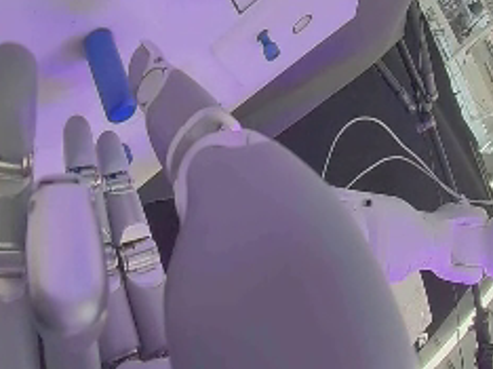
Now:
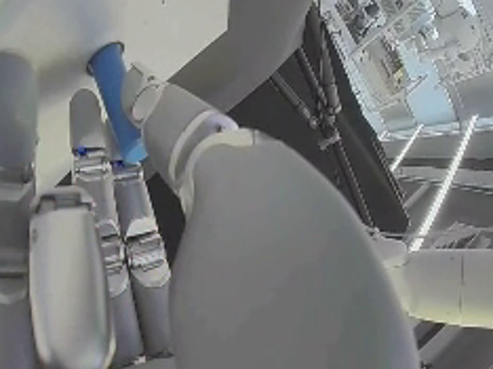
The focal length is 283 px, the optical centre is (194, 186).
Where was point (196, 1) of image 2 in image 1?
out of view
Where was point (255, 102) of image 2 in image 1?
[363, 84]
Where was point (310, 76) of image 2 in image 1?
[410, 66]
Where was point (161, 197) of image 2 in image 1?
hidden
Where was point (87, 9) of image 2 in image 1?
out of view
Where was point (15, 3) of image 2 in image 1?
out of view
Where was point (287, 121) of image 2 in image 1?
[387, 104]
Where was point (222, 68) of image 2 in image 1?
[344, 46]
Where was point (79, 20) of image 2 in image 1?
[298, 0]
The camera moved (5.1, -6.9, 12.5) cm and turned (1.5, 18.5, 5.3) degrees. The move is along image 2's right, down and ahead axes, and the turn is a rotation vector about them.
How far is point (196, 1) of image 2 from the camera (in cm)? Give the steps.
In image 1: out of view, so can't triangulate
Estimated depth ≈ 15.7 cm
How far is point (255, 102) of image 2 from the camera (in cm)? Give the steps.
In image 1: (363, 84)
Lens distortion: too large to triangulate
Estimated depth ≈ 65.6 cm
